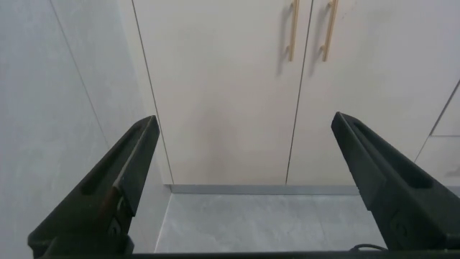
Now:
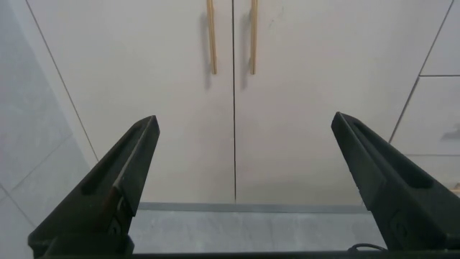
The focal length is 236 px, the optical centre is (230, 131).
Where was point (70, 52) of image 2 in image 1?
[160, 40]
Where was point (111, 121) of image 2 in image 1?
[184, 106]
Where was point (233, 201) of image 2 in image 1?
[284, 183]
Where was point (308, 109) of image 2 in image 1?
[365, 94]
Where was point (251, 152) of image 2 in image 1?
[307, 135]
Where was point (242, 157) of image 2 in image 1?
[299, 139]
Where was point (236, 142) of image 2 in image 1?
[295, 124]
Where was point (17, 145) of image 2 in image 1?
[116, 123]
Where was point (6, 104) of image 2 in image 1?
[111, 86]
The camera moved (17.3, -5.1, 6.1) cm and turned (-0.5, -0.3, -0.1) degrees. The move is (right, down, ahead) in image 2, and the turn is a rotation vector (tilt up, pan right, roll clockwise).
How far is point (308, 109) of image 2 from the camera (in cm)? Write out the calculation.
In image 1: (365, 94)
Lens distortion: small
With the camera's turn undone = (365, 94) rotated by (0.5, 0.3, 0.1) degrees = (367, 92)
Shift in x = 367 − 308 = 59 px
Pixels from centre = 367 − 230 = 137 px
Depth = (focal length × move right − pixels from centre × move ahead) ÷ shift = (236 × 17.3 − 137 × 6.1) ÷ 59 = (4082.8 − 835.7) ÷ 59 = 3247.1 ÷ 59 = 55.0 cm
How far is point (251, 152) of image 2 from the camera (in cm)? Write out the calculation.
In image 1: (307, 135)
Lens distortion: small
With the camera's turn undone = (307, 135) rotated by (0.5, 0.3, 0.1) degrees = (308, 133)
Shift in x = 308 − 251 = 57 px
Pixels from centre = 308 − 230 = 78 px
Depth = (focal length × move right − pixels from centre × move ahead) ÷ shift = (236 × 17.3 − 78 × 6.1) ÷ 57 = (4082.8 − 475.8) ÷ 57 = 3607 ÷ 57 = 63.3 cm
